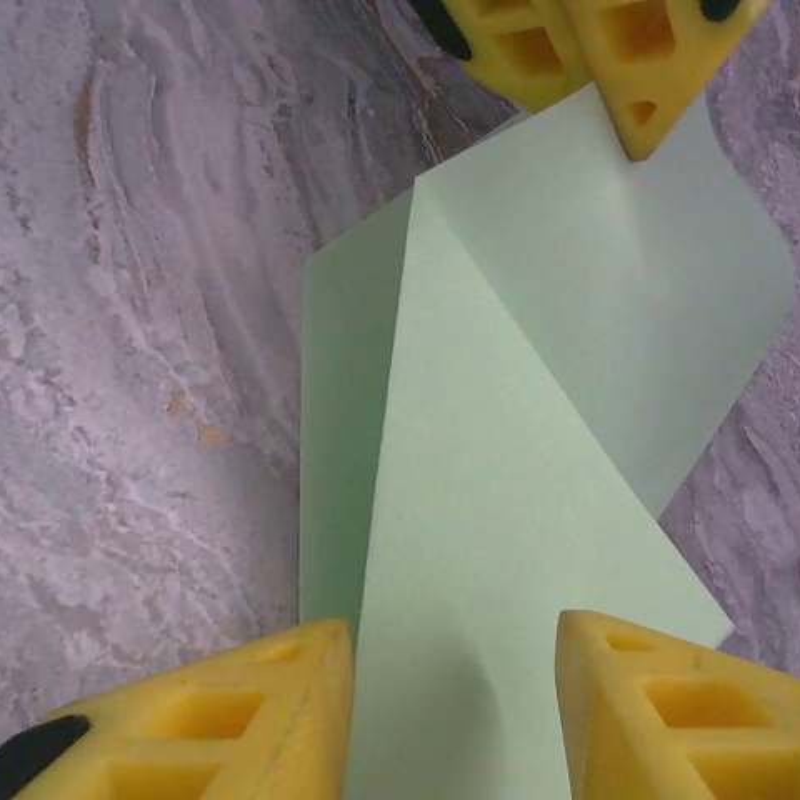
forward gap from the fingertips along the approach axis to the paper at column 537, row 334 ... 47 millimeters
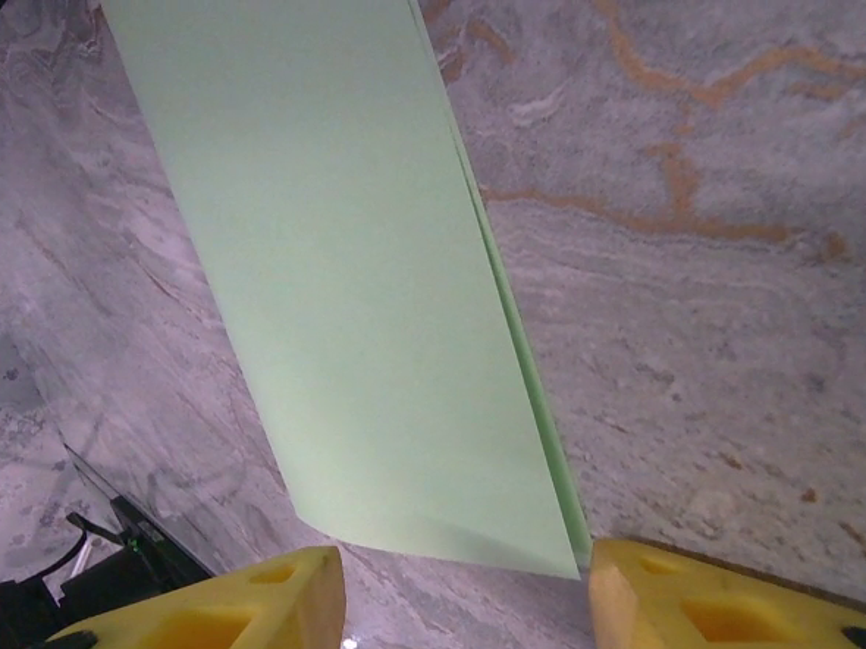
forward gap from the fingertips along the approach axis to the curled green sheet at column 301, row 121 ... 46 millimeters
